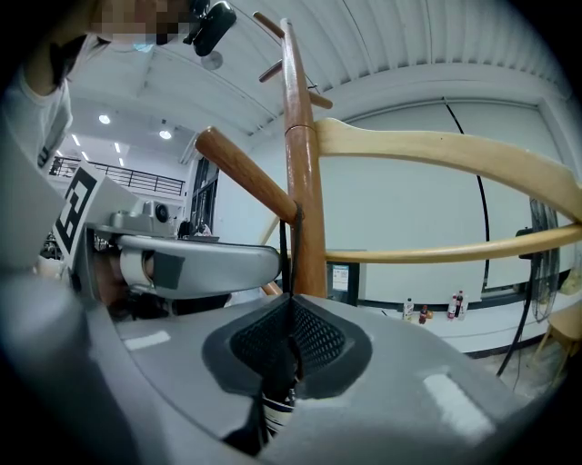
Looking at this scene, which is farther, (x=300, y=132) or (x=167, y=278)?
(x=300, y=132)

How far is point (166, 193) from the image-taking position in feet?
15.76

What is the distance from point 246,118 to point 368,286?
2683mm

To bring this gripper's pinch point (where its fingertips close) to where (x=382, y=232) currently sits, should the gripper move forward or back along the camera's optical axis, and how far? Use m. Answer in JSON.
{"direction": "forward", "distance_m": 1.040}

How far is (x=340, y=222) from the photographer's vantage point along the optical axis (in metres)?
1.40

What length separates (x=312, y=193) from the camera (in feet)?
0.37

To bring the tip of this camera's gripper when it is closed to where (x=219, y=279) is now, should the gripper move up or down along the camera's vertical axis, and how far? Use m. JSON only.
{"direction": "up", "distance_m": 0.023}

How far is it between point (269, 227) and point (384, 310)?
1375mm

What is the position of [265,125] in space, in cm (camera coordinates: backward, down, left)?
(-184.3, -159.8, 38.4)

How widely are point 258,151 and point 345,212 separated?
1.69 meters

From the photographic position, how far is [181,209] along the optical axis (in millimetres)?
5225

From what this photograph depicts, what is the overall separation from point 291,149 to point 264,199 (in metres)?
0.06

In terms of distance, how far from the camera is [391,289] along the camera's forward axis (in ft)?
3.40

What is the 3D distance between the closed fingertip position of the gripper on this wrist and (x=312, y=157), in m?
0.12

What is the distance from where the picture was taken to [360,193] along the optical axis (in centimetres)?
128.5

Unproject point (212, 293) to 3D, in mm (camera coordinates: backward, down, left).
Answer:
(-70, 39, 46)

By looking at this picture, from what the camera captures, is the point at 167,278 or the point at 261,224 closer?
the point at 167,278

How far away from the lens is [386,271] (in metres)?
1.08

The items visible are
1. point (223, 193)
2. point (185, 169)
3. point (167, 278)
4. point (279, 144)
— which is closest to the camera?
point (167, 278)

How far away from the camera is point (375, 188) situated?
119.7 cm

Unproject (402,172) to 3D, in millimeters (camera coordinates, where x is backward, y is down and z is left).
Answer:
(-1038, -529, -1055)

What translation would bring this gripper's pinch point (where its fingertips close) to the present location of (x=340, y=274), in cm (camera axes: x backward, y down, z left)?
(-42.5, 14.0, -21.2)

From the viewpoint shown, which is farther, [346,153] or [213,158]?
[346,153]

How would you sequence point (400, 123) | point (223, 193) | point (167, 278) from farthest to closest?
point (223, 193) > point (400, 123) > point (167, 278)

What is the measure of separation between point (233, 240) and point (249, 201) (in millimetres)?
766

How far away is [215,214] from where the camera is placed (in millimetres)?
2842

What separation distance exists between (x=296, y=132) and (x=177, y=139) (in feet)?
21.82
